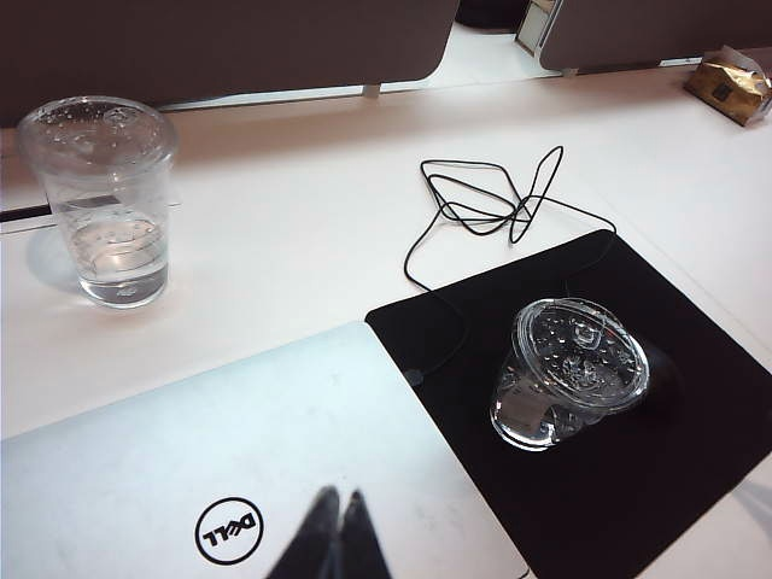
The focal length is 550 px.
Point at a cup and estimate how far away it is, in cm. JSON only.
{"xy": [98, 151], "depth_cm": 35.5}
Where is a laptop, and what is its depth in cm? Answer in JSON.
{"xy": [186, 479], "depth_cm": 35.4}
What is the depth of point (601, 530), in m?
0.41
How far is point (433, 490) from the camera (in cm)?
38.8
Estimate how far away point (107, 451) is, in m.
0.35
